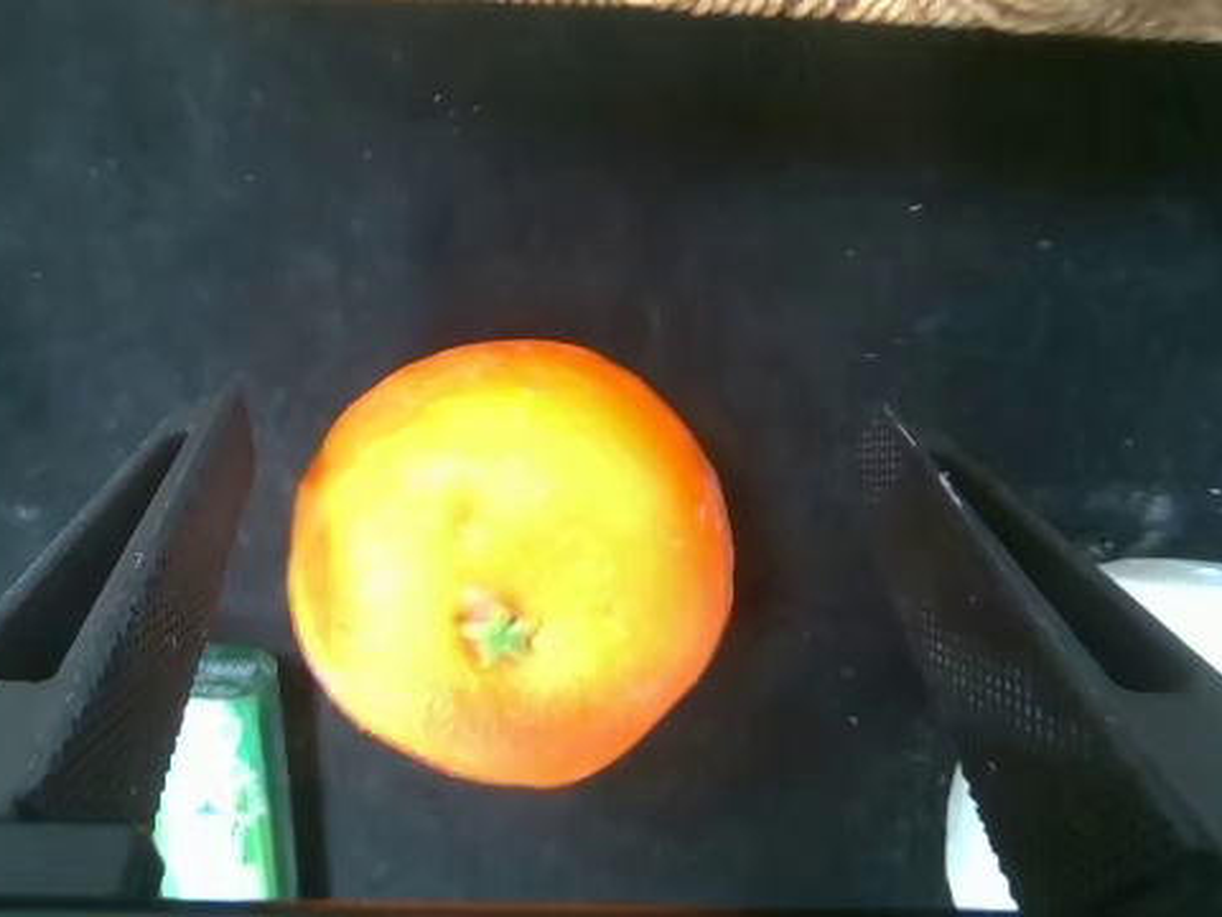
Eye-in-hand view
the orange at (512, 533) how wide
In millimetres, please. Just the number.
Answer: 68
depth of the orange at (512, 533)
In millimetres, please. Just the number.
Answer: 115
